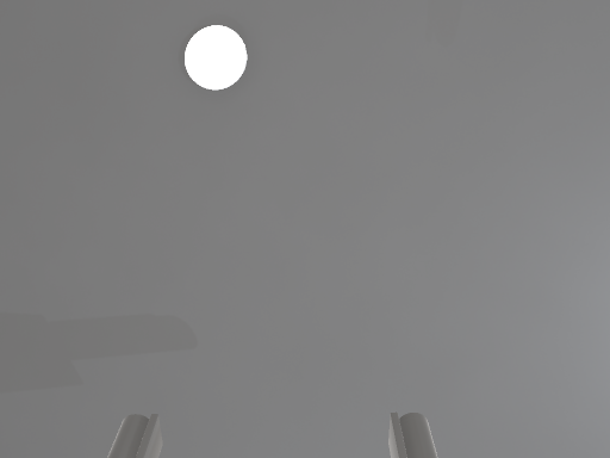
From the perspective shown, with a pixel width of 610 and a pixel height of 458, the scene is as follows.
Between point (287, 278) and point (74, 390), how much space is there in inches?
4.02

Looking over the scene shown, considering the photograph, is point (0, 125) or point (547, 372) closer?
point (547, 372)

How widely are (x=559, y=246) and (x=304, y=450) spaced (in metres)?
0.124

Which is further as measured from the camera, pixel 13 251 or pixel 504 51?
pixel 13 251

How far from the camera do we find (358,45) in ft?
0.707

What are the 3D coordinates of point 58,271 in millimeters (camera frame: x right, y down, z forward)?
(-103, 18, 233)

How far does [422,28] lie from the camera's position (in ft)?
0.696

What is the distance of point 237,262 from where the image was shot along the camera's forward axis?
222 millimetres

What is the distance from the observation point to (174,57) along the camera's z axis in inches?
8.90

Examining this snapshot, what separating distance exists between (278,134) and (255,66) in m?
0.029

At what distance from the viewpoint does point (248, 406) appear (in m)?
0.222

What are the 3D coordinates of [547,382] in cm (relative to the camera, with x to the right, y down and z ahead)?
(8.9, 5.6, 20.5)

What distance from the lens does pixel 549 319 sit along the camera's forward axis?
205 mm

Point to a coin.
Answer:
(216, 57)

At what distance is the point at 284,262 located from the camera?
0.220 meters

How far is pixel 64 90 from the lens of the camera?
23.3 centimetres

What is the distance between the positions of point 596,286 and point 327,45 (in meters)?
0.135
